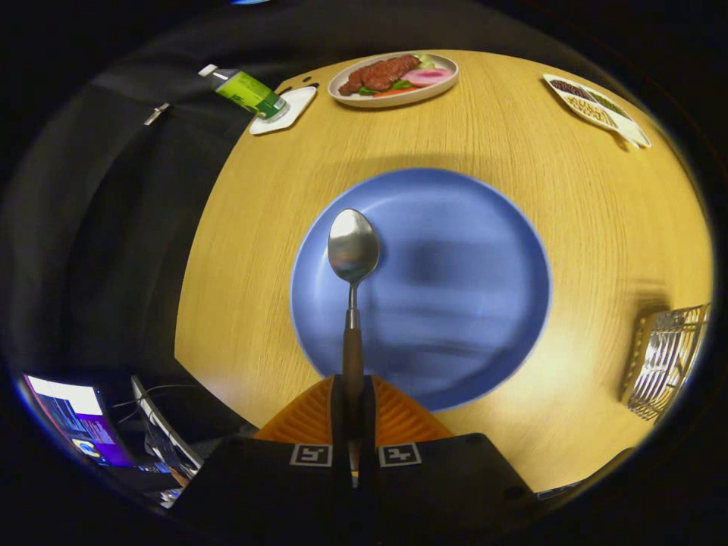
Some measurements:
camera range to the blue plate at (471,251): 7.1 inches
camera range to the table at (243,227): 12.3 inches
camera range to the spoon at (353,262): 6.7 inches
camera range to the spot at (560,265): 6.0 inches
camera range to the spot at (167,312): 24.2 inches
